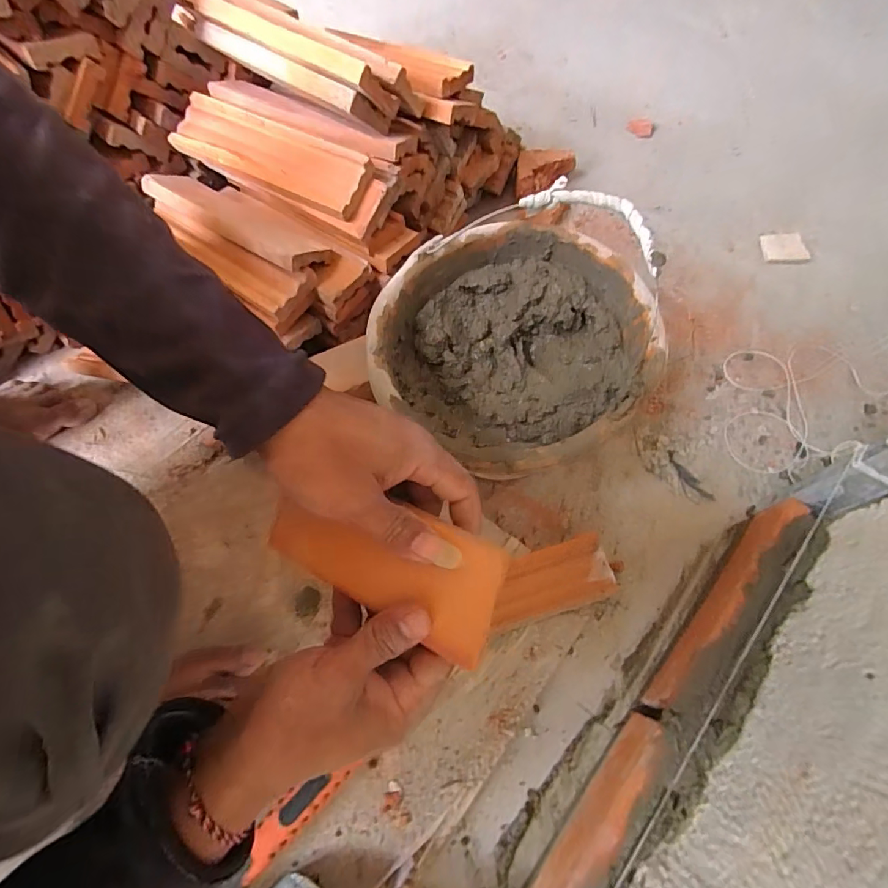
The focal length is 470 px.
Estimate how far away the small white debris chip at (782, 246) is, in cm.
65.5
